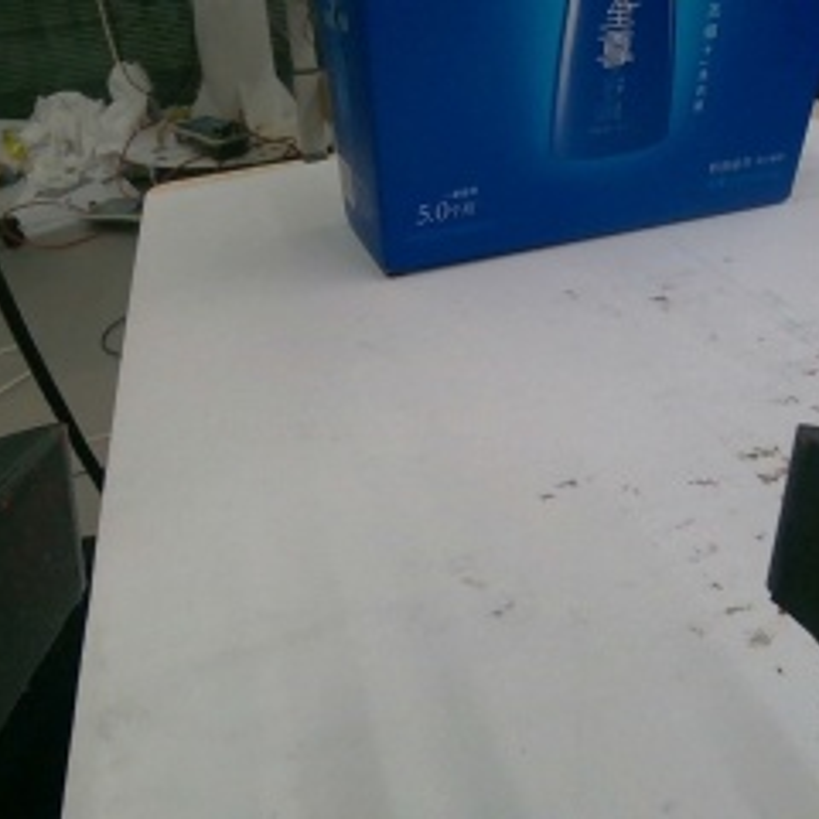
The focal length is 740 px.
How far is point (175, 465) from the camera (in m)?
0.287
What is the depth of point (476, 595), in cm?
21.9
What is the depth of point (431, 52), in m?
0.343
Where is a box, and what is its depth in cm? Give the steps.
Location: (554, 121)
Endpoints: (339, 136), (803, 136)
Size in the image = 803 - 339 = 464 px
Actual size ≈ 25.5 cm
Depth = focal length * actual size / size in the image = 740 * 25.5 / 464 = 40.7 cm
